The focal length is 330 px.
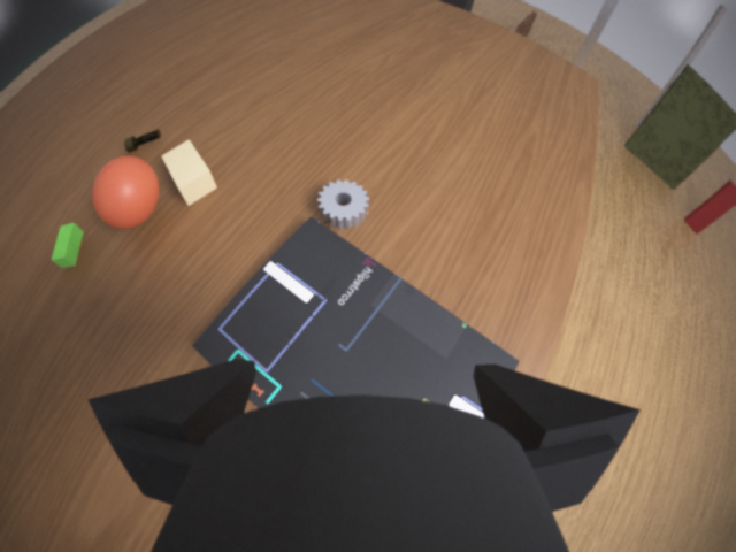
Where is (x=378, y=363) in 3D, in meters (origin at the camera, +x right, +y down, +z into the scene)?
(0.008, 0.061, 0.220)

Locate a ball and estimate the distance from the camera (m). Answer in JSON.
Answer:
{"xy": [125, 192], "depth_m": 0.209}

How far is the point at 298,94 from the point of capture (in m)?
0.346

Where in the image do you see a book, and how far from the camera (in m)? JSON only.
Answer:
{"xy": [345, 330], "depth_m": 0.227}

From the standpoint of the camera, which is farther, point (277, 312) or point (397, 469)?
point (277, 312)

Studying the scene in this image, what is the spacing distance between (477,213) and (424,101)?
17.3cm

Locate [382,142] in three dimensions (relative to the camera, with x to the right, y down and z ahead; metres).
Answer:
(0.015, -0.140, 0.321)

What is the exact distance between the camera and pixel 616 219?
121.1cm

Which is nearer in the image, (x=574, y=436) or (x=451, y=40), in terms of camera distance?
(x=574, y=436)

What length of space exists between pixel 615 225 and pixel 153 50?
5.711 ft

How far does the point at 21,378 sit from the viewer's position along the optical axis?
17.8cm

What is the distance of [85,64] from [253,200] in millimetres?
632

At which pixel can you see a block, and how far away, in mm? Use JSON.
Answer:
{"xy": [189, 171], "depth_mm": 256}

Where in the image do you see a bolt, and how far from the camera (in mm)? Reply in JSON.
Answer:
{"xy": [142, 140], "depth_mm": 288}

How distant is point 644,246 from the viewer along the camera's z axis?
1171 millimetres

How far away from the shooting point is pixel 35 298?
21.2 cm

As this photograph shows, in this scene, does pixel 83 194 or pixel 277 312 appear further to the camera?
pixel 83 194

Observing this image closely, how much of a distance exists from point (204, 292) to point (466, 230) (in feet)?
0.762

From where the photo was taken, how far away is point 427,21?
486 mm

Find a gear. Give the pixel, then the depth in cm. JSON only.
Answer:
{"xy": [343, 197], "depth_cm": 27.6}

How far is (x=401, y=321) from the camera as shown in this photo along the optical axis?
0.767 feet

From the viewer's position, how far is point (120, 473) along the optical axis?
0.556 ft
